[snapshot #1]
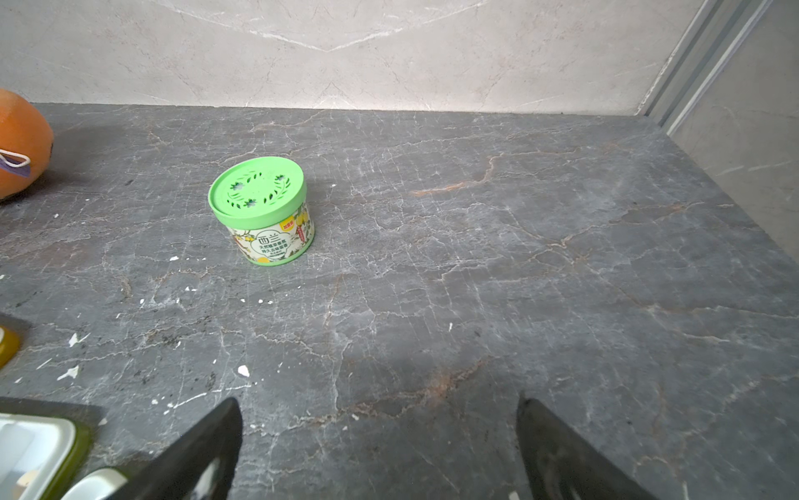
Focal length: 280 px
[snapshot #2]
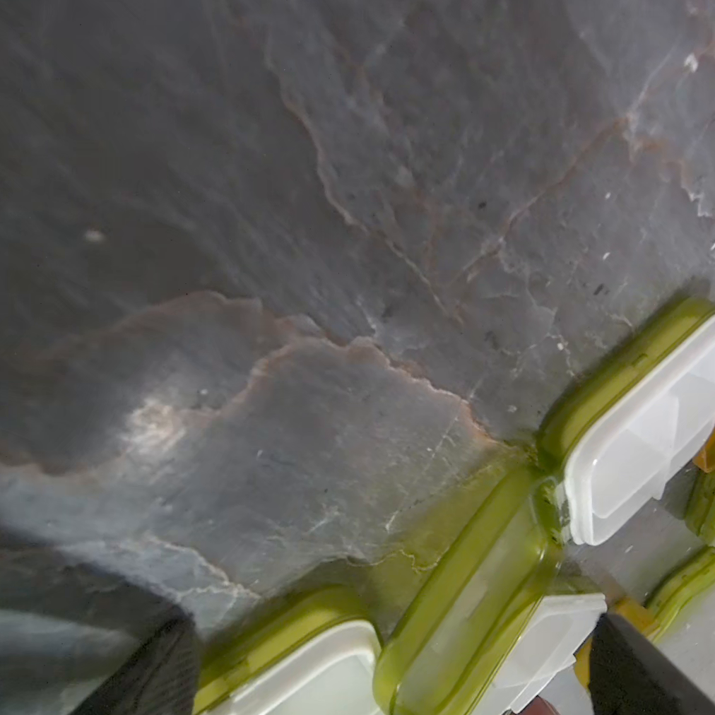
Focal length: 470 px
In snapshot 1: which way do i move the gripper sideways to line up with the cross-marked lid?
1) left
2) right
1) left
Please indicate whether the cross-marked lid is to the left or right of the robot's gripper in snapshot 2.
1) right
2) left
1) right
